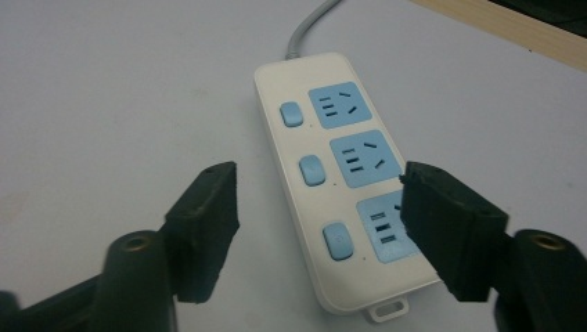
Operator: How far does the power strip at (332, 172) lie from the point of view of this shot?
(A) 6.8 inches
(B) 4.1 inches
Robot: (A)
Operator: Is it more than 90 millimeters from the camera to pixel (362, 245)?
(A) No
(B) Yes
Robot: (B)
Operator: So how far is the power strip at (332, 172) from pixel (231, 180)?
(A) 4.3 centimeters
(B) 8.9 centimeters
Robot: (B)
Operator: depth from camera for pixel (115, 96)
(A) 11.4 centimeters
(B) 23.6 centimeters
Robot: (B)
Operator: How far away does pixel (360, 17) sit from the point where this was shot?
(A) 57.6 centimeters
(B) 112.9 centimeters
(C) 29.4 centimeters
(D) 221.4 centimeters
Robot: (C)
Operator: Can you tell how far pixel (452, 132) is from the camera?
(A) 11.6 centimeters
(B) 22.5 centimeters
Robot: (B)
